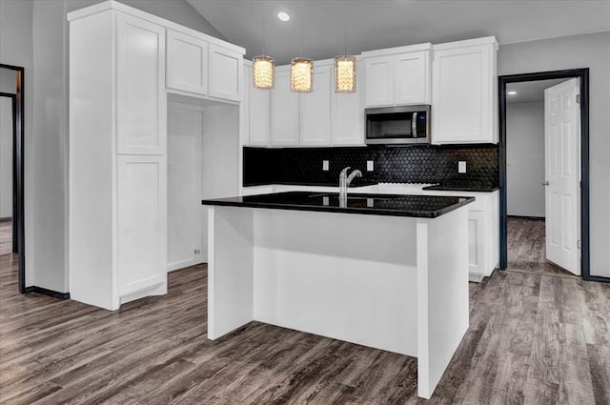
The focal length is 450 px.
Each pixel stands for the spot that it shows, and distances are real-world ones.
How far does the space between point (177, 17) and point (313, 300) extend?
3.71 m

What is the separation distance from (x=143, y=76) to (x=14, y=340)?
7.18ft

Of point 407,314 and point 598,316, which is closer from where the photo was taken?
point 407,314

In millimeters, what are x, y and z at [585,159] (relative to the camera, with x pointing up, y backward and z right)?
(431, -4520, 2823)

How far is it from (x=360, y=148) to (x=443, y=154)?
1.06 metres

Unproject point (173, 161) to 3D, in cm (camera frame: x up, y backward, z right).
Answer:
(45, -493, -144)

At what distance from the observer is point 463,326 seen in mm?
3096

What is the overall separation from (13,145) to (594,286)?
18.9 ft

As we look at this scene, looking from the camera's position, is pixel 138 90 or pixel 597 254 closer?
pixel 138 90

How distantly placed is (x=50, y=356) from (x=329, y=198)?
1.99 meters

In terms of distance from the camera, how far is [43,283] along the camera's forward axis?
160 inches

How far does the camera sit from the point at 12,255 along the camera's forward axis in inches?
223

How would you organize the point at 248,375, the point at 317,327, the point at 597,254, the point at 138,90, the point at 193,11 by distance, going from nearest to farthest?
the point at 248,375 < the point at 317,327 < the point at 138,90 < the point at 597,254 < the point at 193,11

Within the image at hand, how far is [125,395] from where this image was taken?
2.27 metres

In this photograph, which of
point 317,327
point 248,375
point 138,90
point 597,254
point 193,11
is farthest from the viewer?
point 193,11

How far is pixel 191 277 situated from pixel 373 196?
2.38 m

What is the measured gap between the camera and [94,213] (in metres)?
3.69

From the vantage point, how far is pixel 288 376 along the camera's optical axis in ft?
8.16

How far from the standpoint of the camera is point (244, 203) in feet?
9.09

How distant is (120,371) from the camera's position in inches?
101

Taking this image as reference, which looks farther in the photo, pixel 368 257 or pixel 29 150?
pixel 29 150

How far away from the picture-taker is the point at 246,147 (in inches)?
234

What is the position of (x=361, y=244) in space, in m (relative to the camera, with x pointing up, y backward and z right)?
(-0.27, -2.85, 0.36)
